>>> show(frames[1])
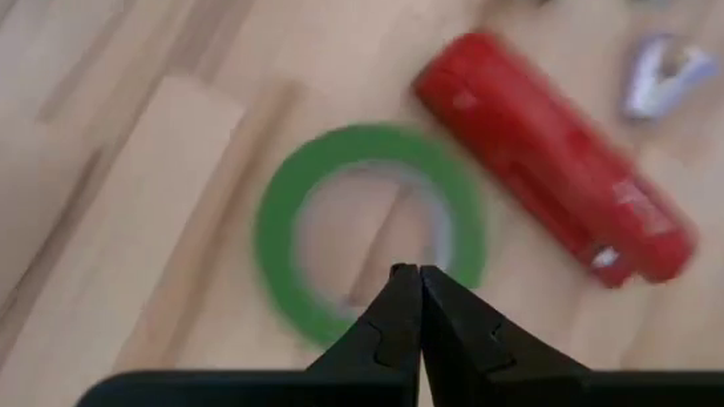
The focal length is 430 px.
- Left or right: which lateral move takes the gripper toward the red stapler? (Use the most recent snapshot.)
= right
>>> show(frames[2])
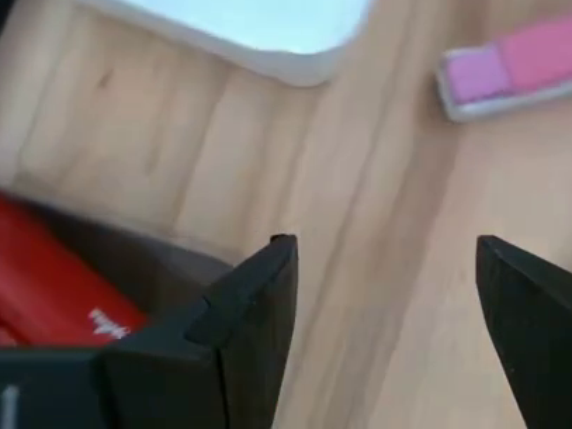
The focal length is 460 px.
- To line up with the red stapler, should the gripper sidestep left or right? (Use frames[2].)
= left
